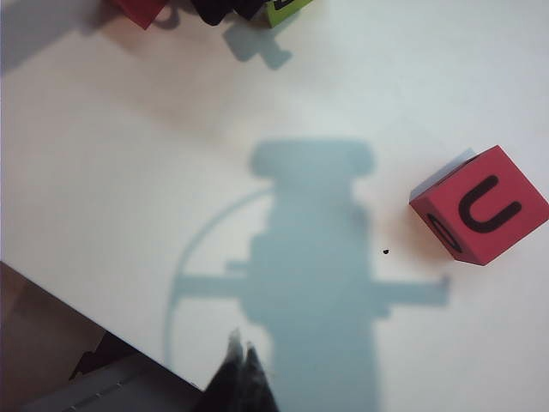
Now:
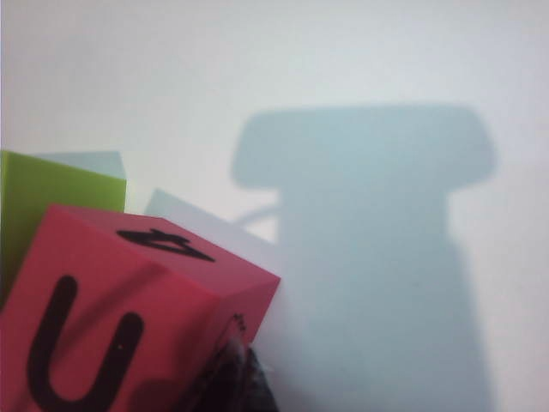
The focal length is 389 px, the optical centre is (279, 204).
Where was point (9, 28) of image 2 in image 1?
out of view
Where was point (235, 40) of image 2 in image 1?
out of view
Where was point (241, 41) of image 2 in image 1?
out of view
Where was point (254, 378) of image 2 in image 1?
on the gripper
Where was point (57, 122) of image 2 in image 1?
out of view
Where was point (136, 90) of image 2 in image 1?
out of view
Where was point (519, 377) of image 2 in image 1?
[433, 117]
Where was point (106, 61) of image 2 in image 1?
out of view
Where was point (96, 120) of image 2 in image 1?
out of view
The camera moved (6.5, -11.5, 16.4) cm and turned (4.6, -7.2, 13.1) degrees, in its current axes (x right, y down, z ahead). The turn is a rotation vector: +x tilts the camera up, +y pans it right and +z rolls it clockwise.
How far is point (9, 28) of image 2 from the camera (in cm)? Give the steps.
Same point in image 1: out of view, so can't triangulate
Depth by eye ≈ 17.1 cm
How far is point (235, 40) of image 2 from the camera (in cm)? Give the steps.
Same point in image 1: out of view, so can't triangulate
Depth by eye ≈ 14.1 cm
